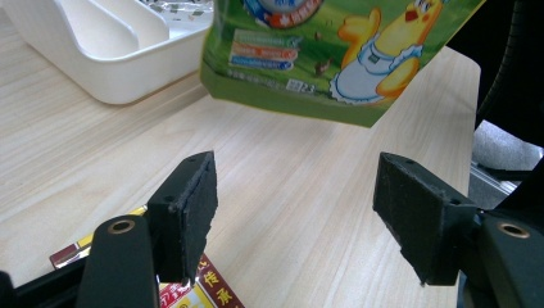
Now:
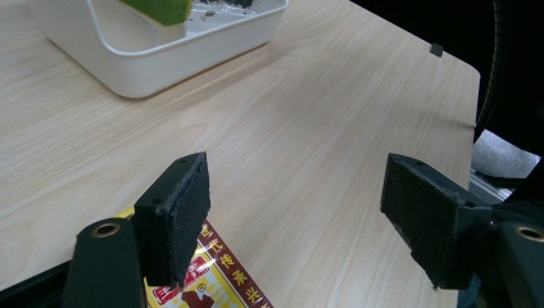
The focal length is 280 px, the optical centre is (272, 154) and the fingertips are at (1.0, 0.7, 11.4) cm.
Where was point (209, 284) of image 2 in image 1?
[191, 304]
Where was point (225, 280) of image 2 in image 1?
[208, 300]
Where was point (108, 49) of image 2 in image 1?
[86, 55]
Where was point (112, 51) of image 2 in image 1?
[90, 58]
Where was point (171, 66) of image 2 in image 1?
[154, 70]
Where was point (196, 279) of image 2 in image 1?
[178, 299]
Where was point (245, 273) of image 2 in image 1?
[230, 292]
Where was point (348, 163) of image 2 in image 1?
[343, 165]
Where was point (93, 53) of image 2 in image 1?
[72, 59]
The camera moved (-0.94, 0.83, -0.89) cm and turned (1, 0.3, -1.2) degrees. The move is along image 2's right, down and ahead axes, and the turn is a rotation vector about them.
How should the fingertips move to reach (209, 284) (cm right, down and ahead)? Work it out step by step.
Same point in image 1: (191, 304)
Lens distortion: small
With the camera's turn undone = (191, 304) rotated by (-1, -0.3, 1.2) degrees = (185, 309)
Disparity in y = 309 - 284 = 25 px
Pixels from centre = 309 - 154 = 155 px
Depth = (focal length * move down - pixels from centre * move ahead) / disparity = (280 * 0.83 - 155 * (-0.89)) / 25 = (232.4 - (-137.95)) / 25 = 370.35 / 25 = 14.8 cm
Right of the camera = (x - centre x) * depth / focal length = (209 - 272) * 14.8 / 280 = -3.3 cm
Down from the camera = (y - centre y) * depth / focal length = (284 - 154) * 14.8 / 280 = 6.9 cm
Offset = (right, down, depth) - fingertips = (-3.3, 6.9, 14.8) - (1.0, 0.7, 11.4) = (-4.3, 6.2, 3.4) cm
Would closing now pinch that exact spot? no
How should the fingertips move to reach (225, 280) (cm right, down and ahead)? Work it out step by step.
Same point in image 1: (208, 300)
Lens distortion: small
With the camera's turn undone = (208, 300) rotated by (-1, -0.3, 1.2) degrees = (203, 305)
Disparity in y = 305 - 280 = 25 px
Pixels from centre = 305 - 154 = 151 px
Depth = (focal length * move down - pixels from centre * move ahead) / disparity = (280 * 0.83 - 151 * (-0.89)) / 25 = (232.4 - (-134.39)) / 25 = 366.79 / 25 = 14.7 cm
Right of the camera = (x - centre x) * depth / focal length = (225 - 272) * 14.7 / 280 = -2.5 cm
Down from the camera = (y - centre y) * depth / focal length = (280 - 154) * 14.7 / 280 = 6.6 cm
Offset = (right, down, depth) - fingertips = (-2.5, 6.6, 14.7) - (1.0, 0.7, 11.4) = (-3.5, 5.9, 3.3) cm
Would closing now pinch that exact spot? no
